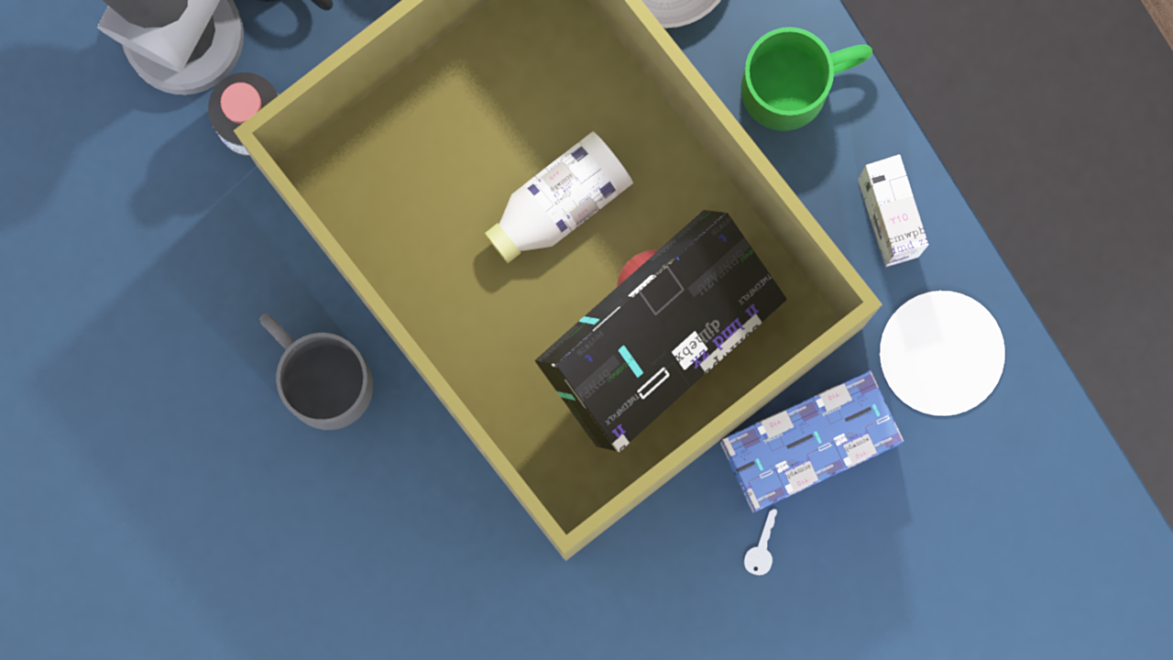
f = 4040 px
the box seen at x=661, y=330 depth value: 311 centimetres
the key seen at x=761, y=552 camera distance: 321 centimetres
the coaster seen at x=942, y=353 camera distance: 322 centimetres
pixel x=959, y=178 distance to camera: 396 centimetres
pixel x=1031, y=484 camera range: 321 centimetres
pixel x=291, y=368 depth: 322 centimetres
